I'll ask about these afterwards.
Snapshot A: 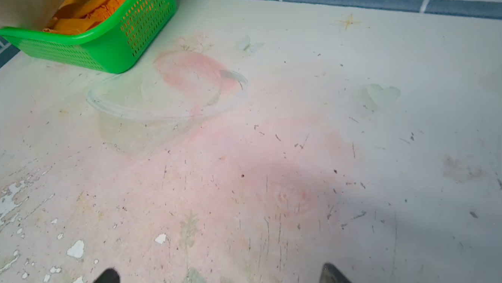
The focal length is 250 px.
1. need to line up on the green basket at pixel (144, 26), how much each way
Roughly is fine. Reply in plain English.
11 cm to the left and 4 cm up, roughly.
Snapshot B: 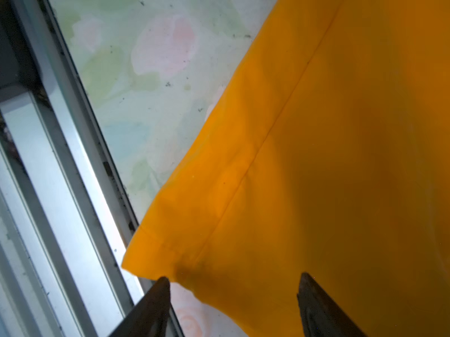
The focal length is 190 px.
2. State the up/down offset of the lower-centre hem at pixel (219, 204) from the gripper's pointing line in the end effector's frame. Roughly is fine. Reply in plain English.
Around 2 cm up, I think.
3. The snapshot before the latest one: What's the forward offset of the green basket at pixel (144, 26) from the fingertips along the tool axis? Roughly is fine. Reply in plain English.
About 40 cm.
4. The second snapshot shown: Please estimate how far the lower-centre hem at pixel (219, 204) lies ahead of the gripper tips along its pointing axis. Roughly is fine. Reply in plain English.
Around 4 cm forward.
